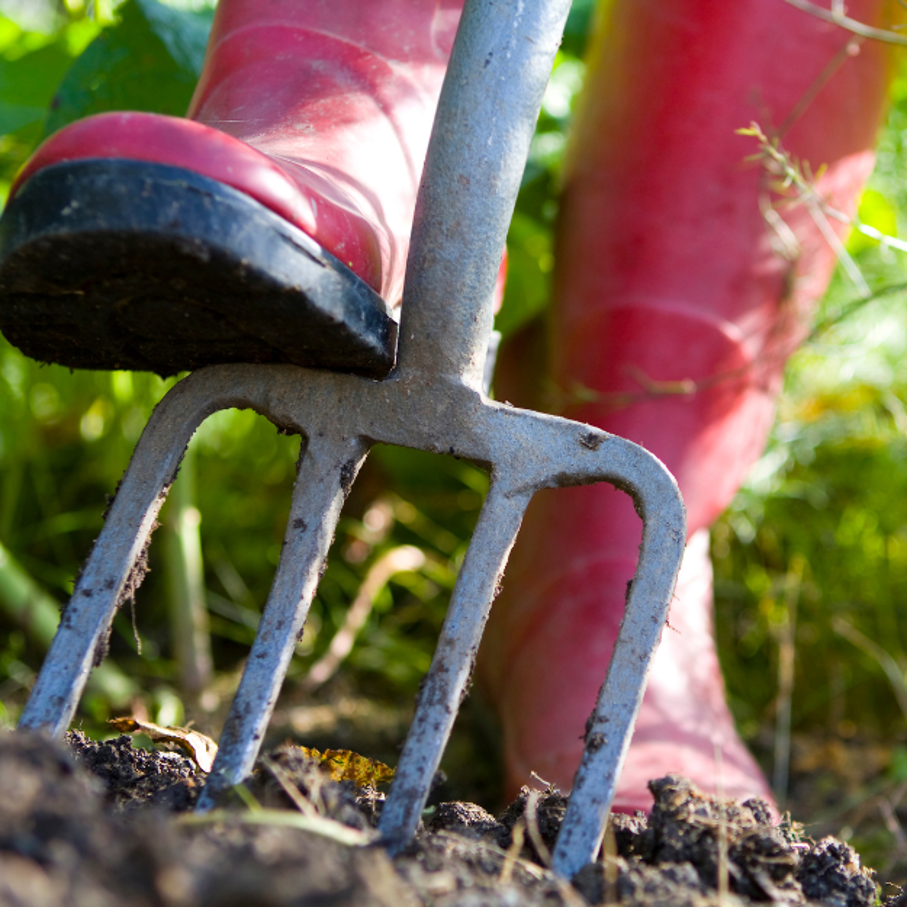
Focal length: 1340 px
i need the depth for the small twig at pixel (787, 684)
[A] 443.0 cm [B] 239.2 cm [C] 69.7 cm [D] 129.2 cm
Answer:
C
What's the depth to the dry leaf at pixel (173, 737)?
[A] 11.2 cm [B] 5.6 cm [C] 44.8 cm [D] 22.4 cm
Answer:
C
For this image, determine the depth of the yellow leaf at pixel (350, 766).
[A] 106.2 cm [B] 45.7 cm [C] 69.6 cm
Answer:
B
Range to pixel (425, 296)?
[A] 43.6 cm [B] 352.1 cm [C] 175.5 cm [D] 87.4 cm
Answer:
A
